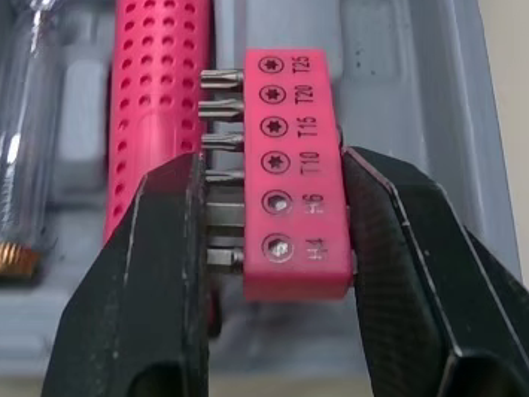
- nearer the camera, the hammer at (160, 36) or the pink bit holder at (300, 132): The pink bit holder
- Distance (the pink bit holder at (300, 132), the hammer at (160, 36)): 5 centimeters
